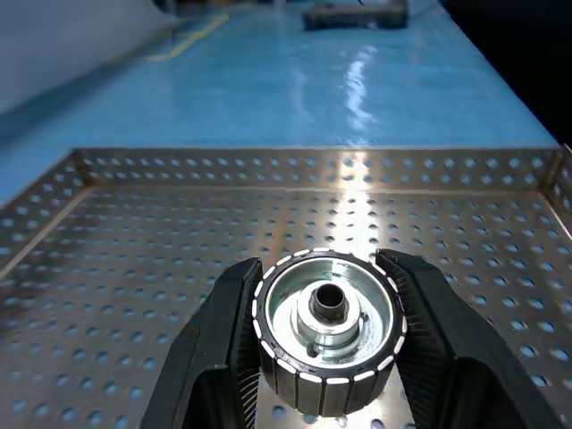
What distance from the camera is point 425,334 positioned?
0.230 ft

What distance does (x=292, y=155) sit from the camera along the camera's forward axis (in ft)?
0.904

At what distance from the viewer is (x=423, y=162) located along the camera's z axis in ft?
0.872

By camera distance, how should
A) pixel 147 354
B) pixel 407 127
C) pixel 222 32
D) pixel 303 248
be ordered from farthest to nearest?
pixel 222 32 → pixel 407 127 → pixel 303 248 → pixel 147 354

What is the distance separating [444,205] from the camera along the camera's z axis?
263 mm

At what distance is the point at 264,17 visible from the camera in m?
0.829

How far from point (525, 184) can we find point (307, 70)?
1.130ft

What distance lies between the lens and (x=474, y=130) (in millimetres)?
346

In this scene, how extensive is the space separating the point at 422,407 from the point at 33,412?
202mm

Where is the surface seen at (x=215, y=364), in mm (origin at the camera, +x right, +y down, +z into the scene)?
(-13, 27, 63)

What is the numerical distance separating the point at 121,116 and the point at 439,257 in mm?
405

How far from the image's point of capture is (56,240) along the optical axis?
27.7cm

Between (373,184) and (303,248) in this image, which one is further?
(373,184)

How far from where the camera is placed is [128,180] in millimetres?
315

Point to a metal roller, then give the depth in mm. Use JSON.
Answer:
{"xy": [328, 324], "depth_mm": 77}

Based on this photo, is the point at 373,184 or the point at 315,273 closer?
the point at 315,273

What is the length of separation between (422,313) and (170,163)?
0.265 metres

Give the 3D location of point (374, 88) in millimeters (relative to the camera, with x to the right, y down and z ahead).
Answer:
(110, -164, 441)
